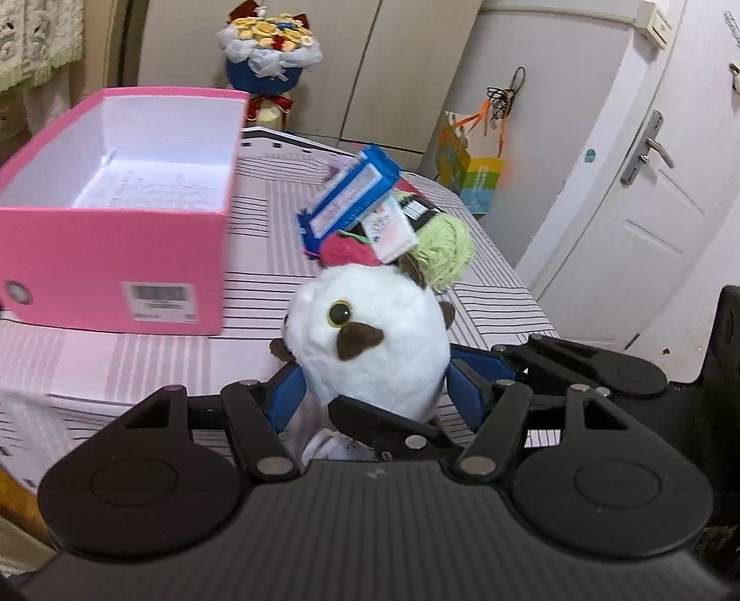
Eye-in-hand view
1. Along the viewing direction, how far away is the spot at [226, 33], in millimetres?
574 mm
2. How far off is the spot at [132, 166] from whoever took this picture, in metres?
0.353 m
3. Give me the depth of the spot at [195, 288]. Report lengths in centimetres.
20.0 cm
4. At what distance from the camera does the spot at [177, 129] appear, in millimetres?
354 mm
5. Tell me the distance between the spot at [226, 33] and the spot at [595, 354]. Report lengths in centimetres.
86.6 cm
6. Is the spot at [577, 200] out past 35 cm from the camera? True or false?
True
